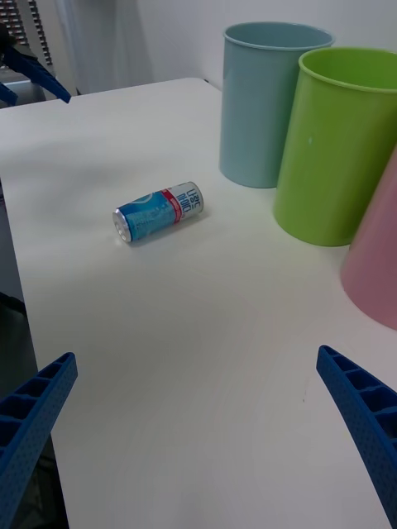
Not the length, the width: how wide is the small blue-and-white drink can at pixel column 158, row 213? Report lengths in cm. Best guess: 5.4 cm.
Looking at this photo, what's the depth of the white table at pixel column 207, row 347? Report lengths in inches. Around 14.4 in.
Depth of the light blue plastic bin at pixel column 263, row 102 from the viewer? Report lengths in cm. Approximately 47.2 cm.
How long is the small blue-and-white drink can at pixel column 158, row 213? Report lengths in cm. I make the small blue-and-white drink can at pixel column 158, row 213 about 13.9 cm.
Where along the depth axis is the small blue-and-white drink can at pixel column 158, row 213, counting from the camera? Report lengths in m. It's about 0.465 m away.
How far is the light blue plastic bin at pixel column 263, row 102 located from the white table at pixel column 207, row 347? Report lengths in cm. Looks like 35.8 cm.
